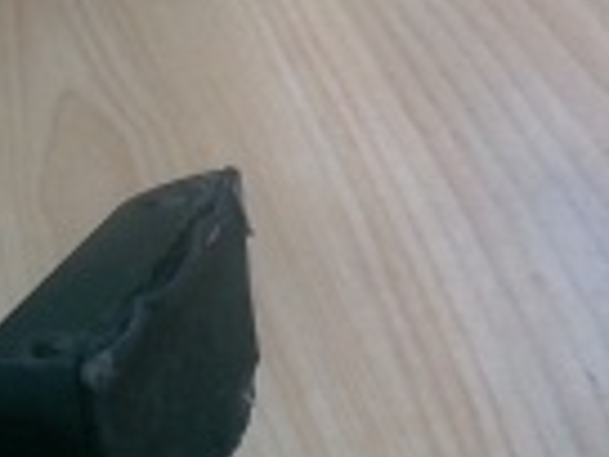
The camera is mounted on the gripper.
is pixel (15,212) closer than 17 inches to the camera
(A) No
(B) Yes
B
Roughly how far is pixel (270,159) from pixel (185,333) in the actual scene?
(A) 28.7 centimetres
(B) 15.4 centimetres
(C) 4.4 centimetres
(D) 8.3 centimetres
B
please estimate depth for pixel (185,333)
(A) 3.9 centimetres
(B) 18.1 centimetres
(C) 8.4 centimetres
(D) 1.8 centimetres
C
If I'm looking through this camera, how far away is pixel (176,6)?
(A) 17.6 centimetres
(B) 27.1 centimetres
B
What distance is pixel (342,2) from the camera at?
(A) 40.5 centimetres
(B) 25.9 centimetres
B
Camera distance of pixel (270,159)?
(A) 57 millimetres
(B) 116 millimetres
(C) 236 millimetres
C
